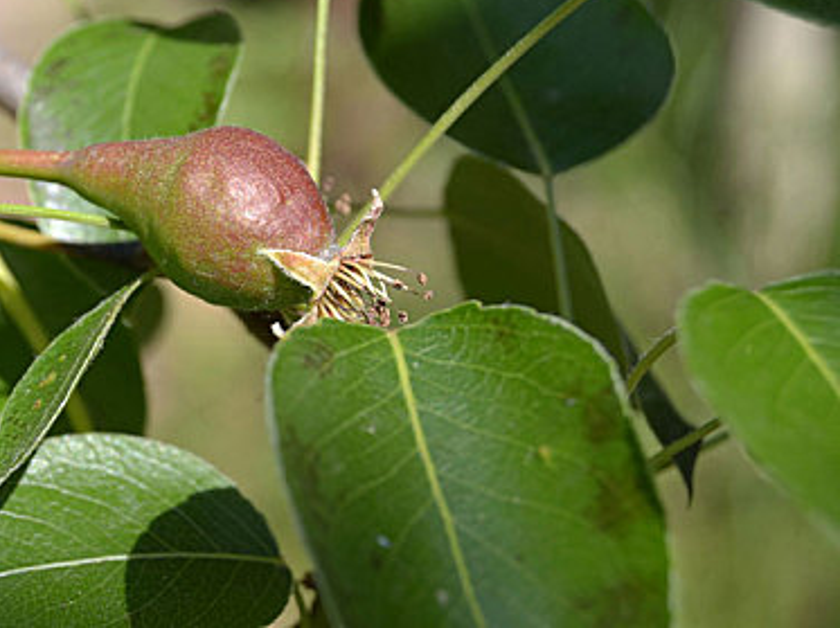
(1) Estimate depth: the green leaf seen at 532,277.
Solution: Estimated at 8.4 inches.
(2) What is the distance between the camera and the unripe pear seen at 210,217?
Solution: The depth is 6.2 inches.
